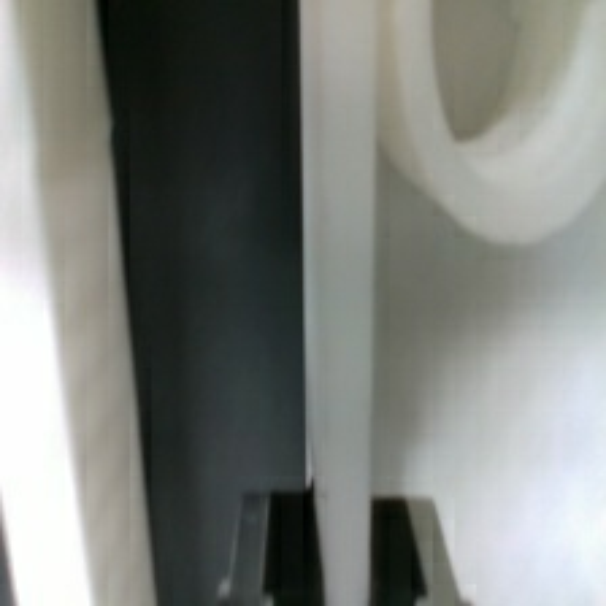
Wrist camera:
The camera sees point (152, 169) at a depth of 12 cm.
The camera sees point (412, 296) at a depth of 9 cm.
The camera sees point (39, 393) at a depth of 10 cm.
